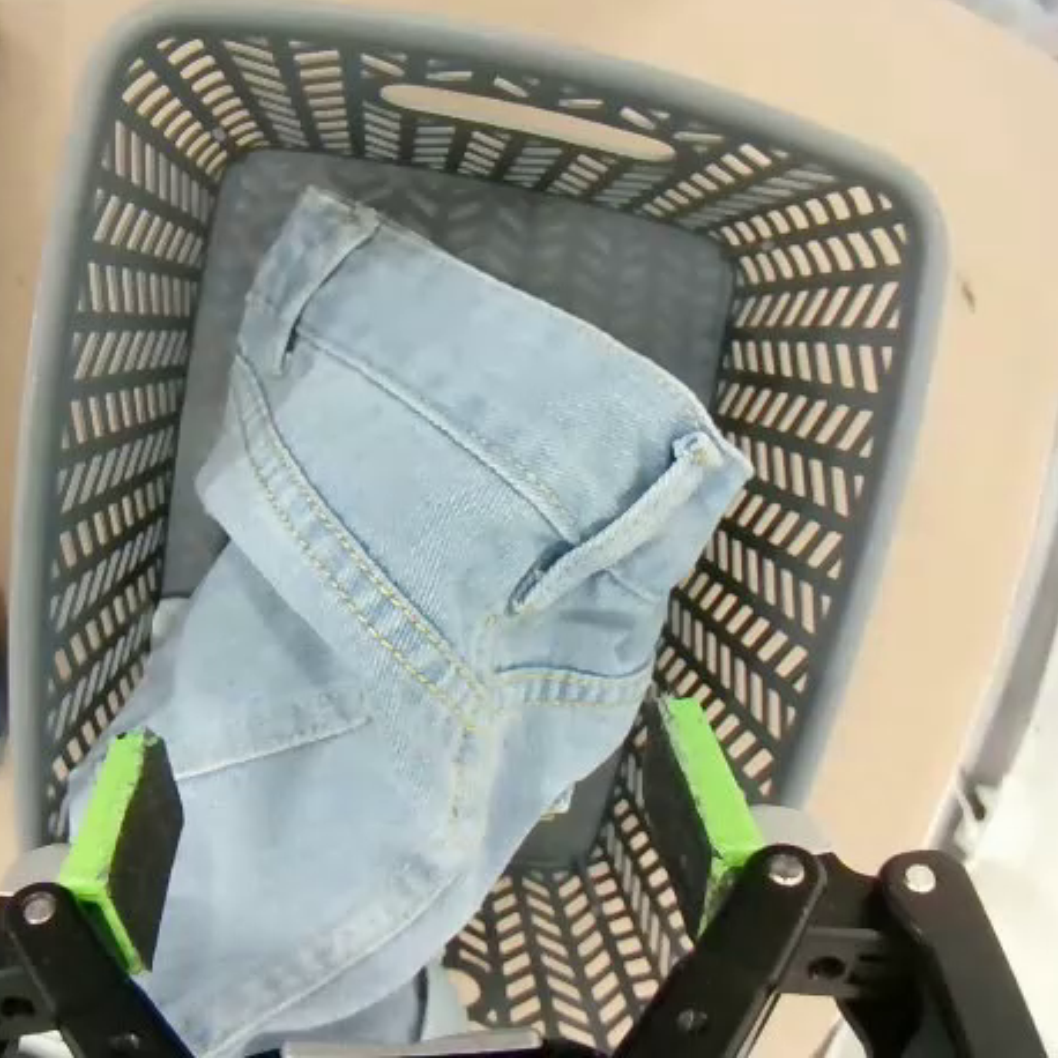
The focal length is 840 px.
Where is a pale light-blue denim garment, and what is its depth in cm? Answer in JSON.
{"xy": [465, 493], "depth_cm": 17.8}
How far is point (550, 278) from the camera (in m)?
0.301
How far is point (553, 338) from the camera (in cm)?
18.8
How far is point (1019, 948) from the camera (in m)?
1.119
